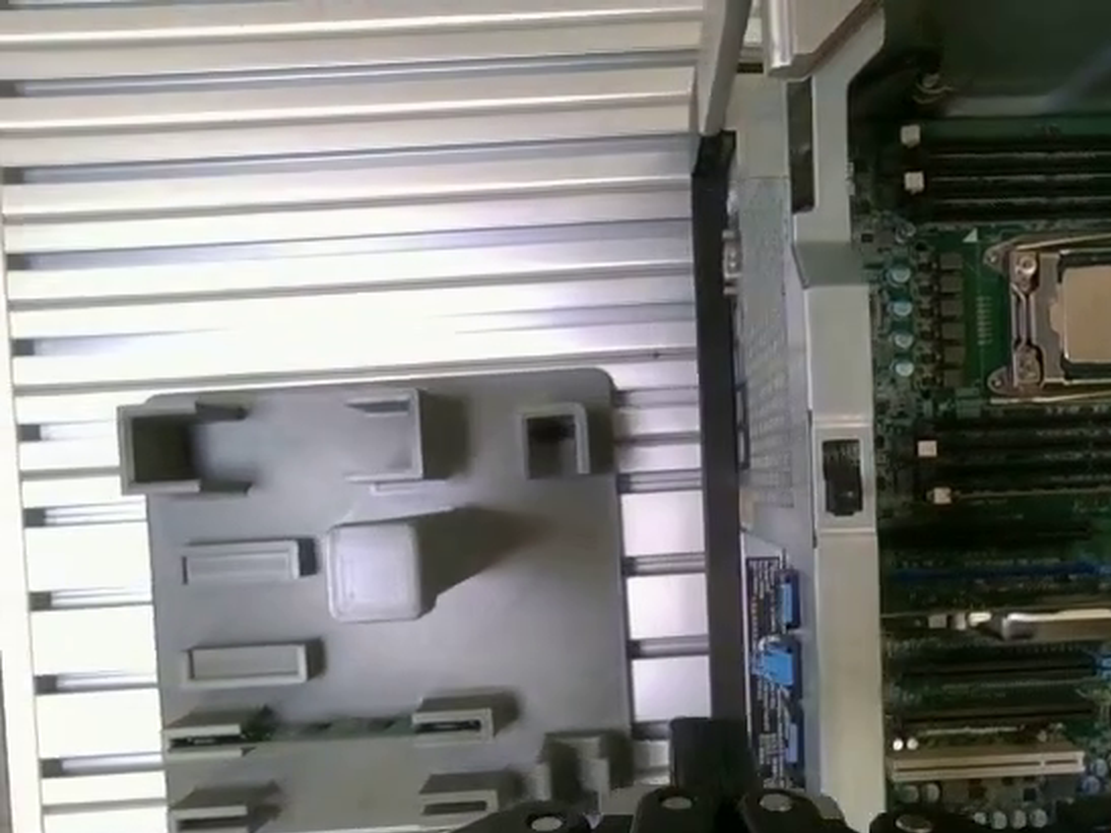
**Question:** What is the distance between the camera and the grey plastic holder plate at (299,710) in centimetres?
**Answer:** About 36.9 cm from the camera.

**Question:** Estimate the camera's range to the grey holder block at (159,435). Answer in centimetres.
**Answer:** The depth is 34.8 cm.

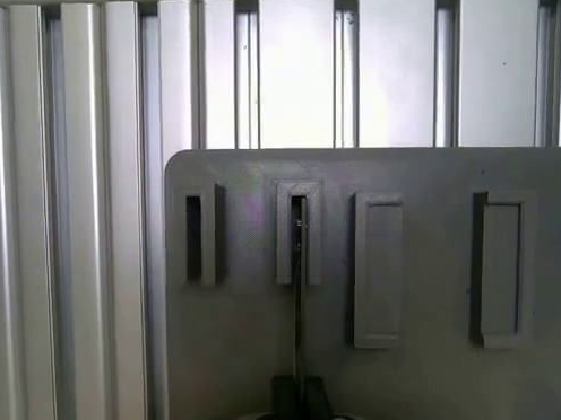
**Question:** What is the distance between the camera and the grey holder block at (505,213) in centimetres?
**Answer:** About 16.2 cm from the camera.

**Question:** Estimate the camera's range to the grey plastic holder plate at (396,242). Answer in centimetres.
**Answer:** The depth is 16.5 cm.

